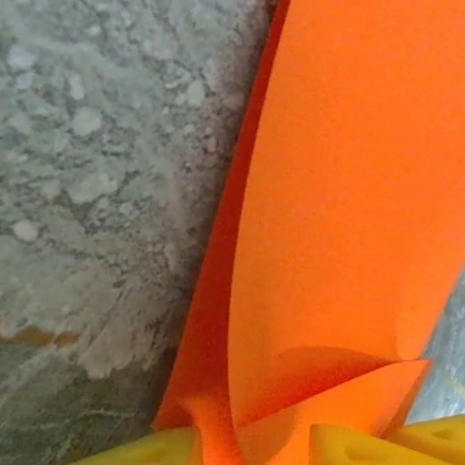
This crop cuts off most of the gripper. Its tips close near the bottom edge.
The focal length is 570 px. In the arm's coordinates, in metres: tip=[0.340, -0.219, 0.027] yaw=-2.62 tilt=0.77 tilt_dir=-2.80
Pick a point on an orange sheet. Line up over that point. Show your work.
Orange sheet: at (428, 17)
Going straight down, the gripper lands at: (233, 439)
Error right in the picture ≈ 0.049 m
Error up in the picture ≈ 0.061 m
Picture right, in the arm's axes = (cos(yaw), sin(yaw)) = (cos(-2.62), sin(-2.62)) = (-0.867, -0.498)
Picture up, in the arm's axes = (-sin(yaw), cos(yaw)) = (0.498, -0.867)
Move = error right × picture right + error up × picture up = 0.049 × (-0.867, -0.498) + 0.061 × (0.498, -0.867) = (-0.012, -0.077) m
Target = tip + move = (0.340, -0.219) + (-0.012, -0.077) = (0.328, -0.296) m
Length of the move = √((-0.012)² + (-0.077)²) = 0.078 m
Lined up before the move (within 0.02 m)? 0.078 ≥ 0.02, so no
